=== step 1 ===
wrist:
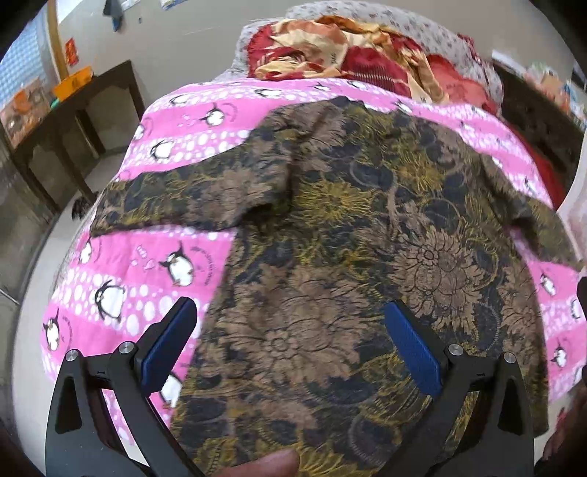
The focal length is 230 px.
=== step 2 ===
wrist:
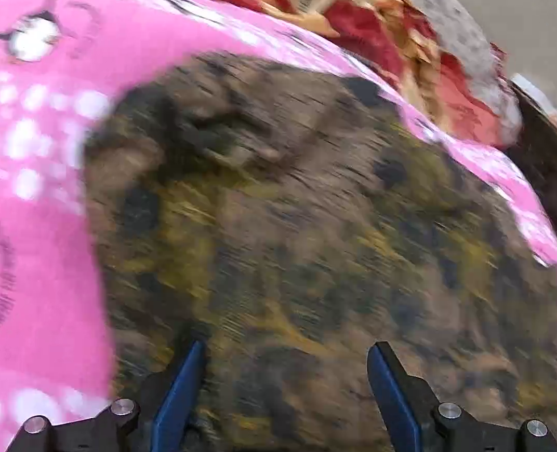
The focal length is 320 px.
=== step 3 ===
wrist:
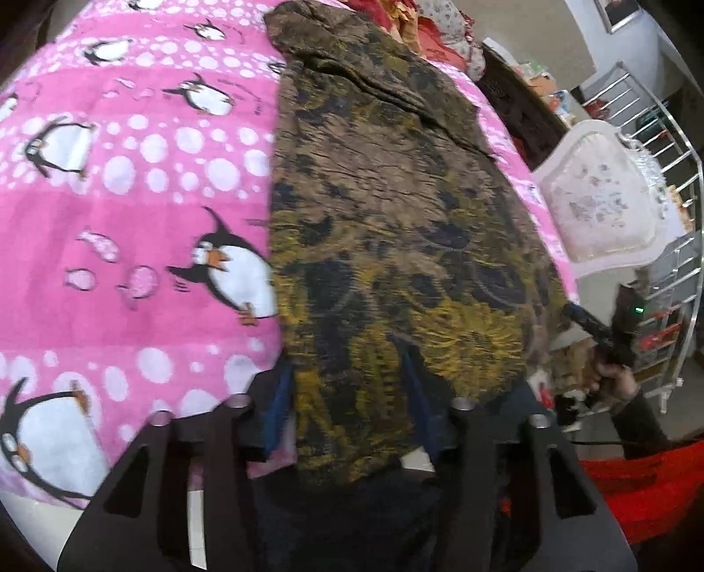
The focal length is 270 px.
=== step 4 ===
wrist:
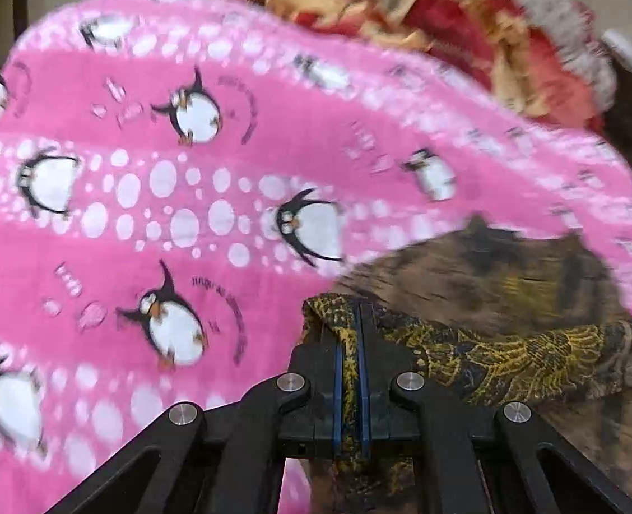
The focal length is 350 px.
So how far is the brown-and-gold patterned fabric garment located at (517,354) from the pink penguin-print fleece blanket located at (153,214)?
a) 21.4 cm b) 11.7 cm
a
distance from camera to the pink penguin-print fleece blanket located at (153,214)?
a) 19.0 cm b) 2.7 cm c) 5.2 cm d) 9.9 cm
a
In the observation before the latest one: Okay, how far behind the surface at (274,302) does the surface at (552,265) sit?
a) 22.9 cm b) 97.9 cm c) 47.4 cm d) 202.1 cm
a
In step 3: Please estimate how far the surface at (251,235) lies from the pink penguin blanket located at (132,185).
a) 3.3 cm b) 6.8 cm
b
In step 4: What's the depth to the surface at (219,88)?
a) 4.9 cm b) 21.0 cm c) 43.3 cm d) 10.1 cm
b
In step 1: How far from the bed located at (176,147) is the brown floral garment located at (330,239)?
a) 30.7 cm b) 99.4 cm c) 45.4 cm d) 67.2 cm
a
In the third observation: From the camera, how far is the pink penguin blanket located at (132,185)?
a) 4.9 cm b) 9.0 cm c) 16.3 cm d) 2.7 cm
b
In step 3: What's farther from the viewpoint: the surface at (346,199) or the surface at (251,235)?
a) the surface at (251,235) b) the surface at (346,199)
b
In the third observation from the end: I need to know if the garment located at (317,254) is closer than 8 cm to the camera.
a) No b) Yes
a
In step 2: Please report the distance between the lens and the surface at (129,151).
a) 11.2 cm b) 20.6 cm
a
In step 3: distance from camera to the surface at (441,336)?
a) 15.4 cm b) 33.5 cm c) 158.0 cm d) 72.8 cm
a
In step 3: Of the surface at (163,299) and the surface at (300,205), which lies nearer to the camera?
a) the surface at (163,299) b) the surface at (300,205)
a
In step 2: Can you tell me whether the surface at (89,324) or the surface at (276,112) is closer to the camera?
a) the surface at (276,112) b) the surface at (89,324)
b
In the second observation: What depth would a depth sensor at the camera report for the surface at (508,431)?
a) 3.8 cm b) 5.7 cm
b
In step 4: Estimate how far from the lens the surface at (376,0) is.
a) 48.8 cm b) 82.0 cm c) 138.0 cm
a
